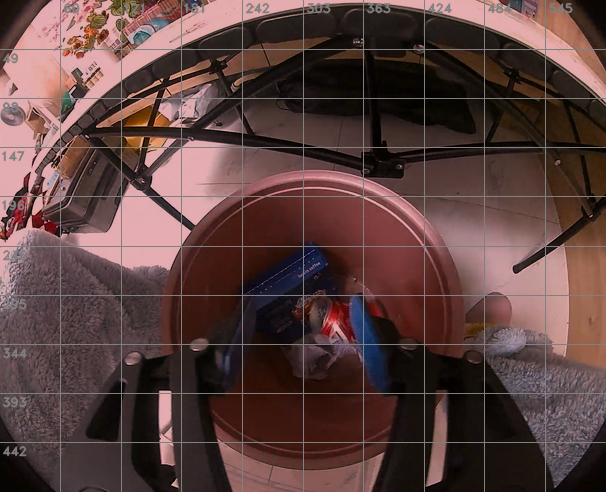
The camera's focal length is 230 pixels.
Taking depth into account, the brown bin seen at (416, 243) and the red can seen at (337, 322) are 17.7 cm apart.
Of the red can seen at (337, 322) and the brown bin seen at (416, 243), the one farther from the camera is the red can.
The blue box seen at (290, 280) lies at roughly 29.0 cm from the camera.
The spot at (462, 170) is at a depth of 52.8 cm.
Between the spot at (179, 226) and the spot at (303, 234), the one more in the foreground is the spot at (303, 234).
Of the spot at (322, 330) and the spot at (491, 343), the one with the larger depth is the spot at (322, 330).
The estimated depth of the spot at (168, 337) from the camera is 17.4 cm.
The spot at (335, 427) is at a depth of 16.3 cm.
